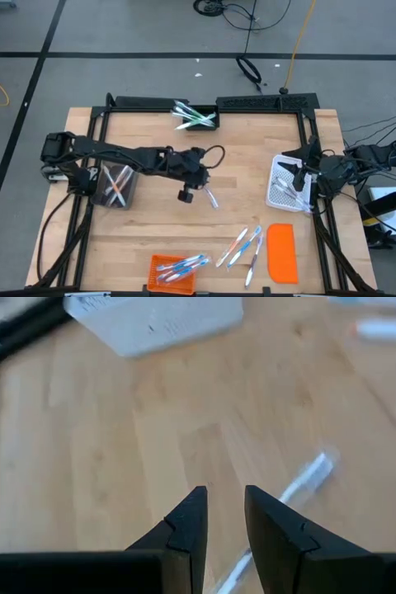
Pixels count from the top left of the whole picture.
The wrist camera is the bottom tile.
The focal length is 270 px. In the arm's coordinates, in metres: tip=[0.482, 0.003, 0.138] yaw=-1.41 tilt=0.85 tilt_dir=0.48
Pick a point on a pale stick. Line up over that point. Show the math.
Pale stick: pixel (300, 483)
Spot straight below the gripper: (266, 536)
Offset right in the image ≈ 0.034 m
Offset up in the image ≈ 0.040 m
Image right, in the arm's axes = (cos(yaw), sin(yaw)) = (cos(-1.41), sin(-1.41)) = (0.160, -0.987)
Image up, in the arm's axes = (-sin(yaw), cos(yaw)) = (0.987, 0.160)
Move = offset right × image right + offset up × image up = 0.034 × (0.160, -0.987) + 0.040 × (0.987, 0.160) = (0.045, -0.027) m
Goal = tip + move = (0.482, 0.003) + (0.045, -0.027) = (0.527, -0.024) m
Distance to move = √(0.045² + (-0.027)²) = 0.052 m
Lined up already (within 0.02 m)? 0.052 ≥ 0.02, so no
